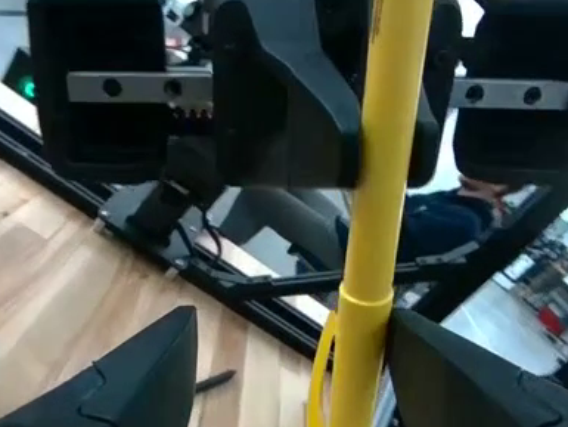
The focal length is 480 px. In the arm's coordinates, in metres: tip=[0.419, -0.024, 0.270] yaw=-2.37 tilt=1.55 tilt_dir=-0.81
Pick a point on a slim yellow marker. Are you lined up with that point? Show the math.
Slim yellow marker: at (356, 327)
Going straight down, the gripper lands at: (299, 332)
Gap right in the picture: about 0.006 m
Gap up in the picture: about -0.006 m
Picture right, in the arm's axes = (cos(yaw), sin(yaw)) = (cos(-2.37), sin(-2.37)) = (-0.717, -0.697)
Picture up, in the arm's axes = (-sin(yaw), cos(yaw)) = (0.697, -0.717)
Move = gap right * picture right + gap up * picture up = 0.006 * (-0.717, -0.697) + (-0.006) * (0.697, -0.717) = (-0.008, 0.000) m
Goal = tip + move = (0.419, -0.024) + (-0.008, 0.000) = (0.411, -0.024) m
Distance to move = sqrt((-0.008)^2 + 0.000^2) = 0.008 m
Lined up (within 0.02 m)? 0.008 < 0.02, so yes
